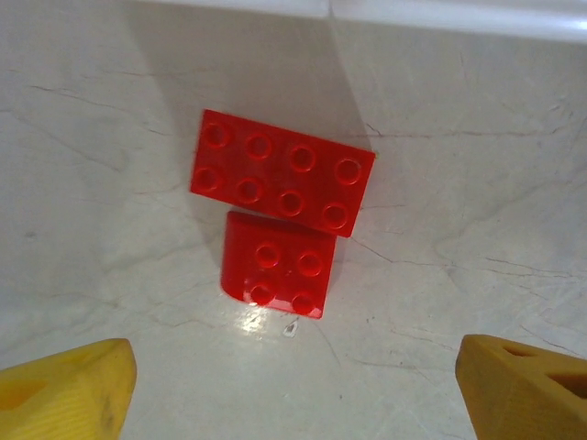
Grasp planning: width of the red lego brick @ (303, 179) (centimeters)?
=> roughly 3.0 cm
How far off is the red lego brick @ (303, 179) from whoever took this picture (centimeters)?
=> roughly 12.6 cm
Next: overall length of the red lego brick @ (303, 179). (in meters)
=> roughly 0.062 m
